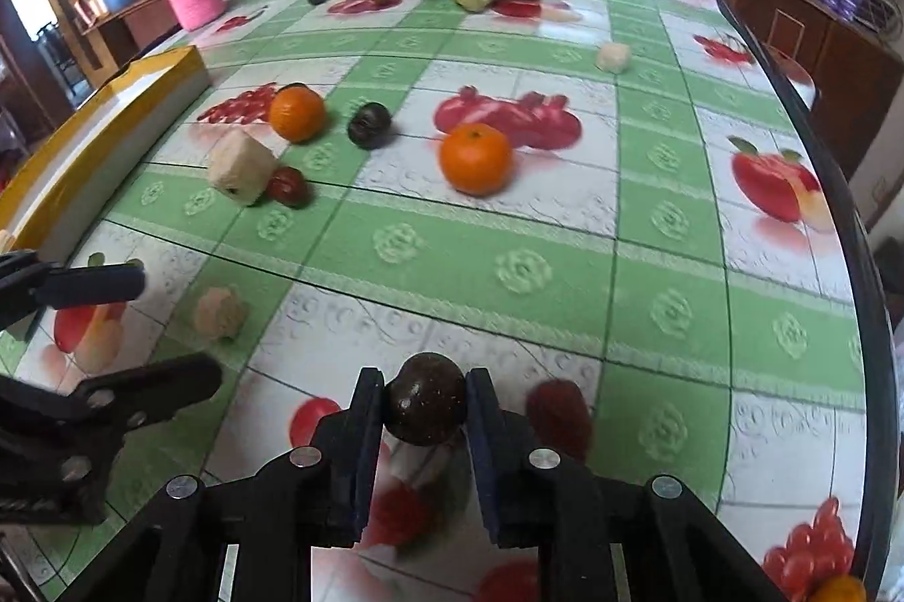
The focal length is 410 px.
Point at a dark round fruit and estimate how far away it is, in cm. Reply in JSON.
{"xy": [425, 405], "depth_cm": 11.0}
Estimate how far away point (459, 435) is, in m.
0.131
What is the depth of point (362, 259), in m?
0.181
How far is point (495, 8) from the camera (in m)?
0.326
